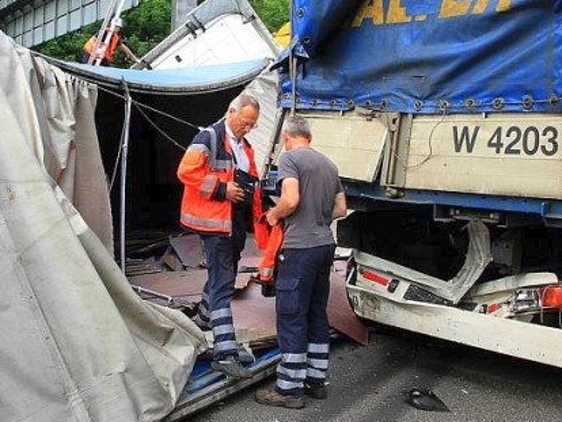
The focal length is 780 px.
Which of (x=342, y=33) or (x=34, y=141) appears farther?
(x=342, y=33)

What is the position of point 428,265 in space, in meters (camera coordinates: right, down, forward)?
(1.08, 0.39, 5.92)

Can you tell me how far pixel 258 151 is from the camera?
986cm

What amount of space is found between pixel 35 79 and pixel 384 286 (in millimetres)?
3135

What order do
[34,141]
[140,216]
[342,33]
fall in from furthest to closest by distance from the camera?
[140,216] > [342,33] > [34,141]

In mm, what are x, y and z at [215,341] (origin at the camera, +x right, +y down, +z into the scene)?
(-435, 849, 5178)

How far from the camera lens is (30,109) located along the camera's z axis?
5.12m

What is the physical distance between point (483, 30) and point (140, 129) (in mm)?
7356

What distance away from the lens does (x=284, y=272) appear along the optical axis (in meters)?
4.98

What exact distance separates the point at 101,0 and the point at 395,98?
1341 centimetres

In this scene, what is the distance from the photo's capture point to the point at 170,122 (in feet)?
36.0

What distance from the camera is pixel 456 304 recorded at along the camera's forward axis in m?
5.26

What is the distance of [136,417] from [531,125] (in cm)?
268

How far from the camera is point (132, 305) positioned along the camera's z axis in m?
4.41

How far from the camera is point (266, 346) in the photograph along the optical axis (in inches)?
225

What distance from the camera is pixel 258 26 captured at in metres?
12.5

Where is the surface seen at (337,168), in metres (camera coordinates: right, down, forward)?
(0.38, -0.29, 5.31)

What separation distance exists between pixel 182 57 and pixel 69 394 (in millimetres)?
9088

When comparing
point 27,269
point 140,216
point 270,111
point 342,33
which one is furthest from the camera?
point 140,216

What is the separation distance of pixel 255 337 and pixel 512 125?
2.34 m

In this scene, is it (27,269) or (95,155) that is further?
(95,155)

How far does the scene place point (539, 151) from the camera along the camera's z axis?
4.43 meters

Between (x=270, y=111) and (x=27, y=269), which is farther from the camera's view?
(x=270, y=111)
